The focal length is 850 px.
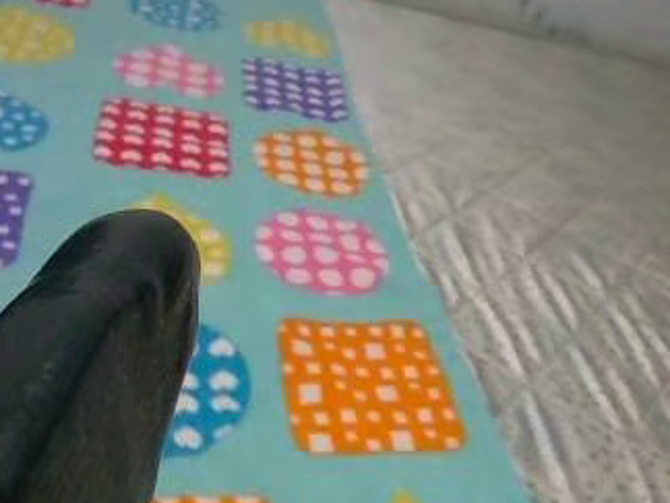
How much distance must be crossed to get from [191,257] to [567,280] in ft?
2.63

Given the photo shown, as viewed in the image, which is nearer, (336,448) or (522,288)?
(336,448)

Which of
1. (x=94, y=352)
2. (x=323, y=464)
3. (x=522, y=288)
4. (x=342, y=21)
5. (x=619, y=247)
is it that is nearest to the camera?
(x=94, y=352)

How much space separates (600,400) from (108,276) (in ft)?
2.27

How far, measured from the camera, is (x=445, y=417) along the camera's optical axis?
0.65m

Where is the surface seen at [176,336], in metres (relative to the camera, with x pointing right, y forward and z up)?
(-0.017, 0.095, -0.009)

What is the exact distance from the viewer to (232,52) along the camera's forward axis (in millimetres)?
1069

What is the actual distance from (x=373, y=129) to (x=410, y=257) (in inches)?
10.12

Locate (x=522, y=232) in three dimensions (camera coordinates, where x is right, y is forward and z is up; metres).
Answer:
(0.208, 0.912, 0.021)

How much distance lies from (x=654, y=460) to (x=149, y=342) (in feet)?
2.20

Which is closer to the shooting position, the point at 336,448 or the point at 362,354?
the point at 336,448

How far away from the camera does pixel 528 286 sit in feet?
2.71

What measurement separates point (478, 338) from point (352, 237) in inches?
6.35

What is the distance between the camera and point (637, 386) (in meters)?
0.74

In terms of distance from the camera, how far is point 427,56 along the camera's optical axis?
1260 millimetres

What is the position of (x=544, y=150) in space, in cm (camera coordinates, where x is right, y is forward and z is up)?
(28.3, 110.2, 13.6)

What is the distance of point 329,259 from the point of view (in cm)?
77.4

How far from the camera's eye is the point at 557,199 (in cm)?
100.0

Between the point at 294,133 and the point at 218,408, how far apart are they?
42.3cm

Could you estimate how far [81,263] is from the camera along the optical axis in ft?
0.28

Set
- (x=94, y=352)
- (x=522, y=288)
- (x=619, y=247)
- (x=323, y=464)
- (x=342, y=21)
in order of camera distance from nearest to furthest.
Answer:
(x=94, y=352) → (x=323, y=464) → (x=522, y=288) → (x=619, y=247) → (x=342, y=21)

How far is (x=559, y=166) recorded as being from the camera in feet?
3.52

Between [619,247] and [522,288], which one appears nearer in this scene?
[522,288]
